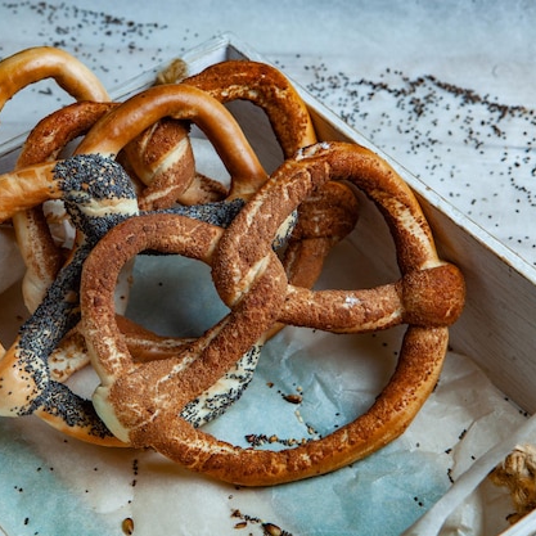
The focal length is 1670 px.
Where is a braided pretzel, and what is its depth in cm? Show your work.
Pixel: (264, 307)
Endpoints: (94, 392), (454, 266)
Size in pixels = sqrt((454 - 94)^2 + (392 - 266)^2) = 381 px
Real size: about 14.5 cm
Depth = focal length * real size / size in pixels = 1670 * 14.5 / 381 = 63.6 cm
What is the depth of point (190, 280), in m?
0.738
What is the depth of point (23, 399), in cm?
62.4
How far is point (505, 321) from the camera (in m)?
0.662
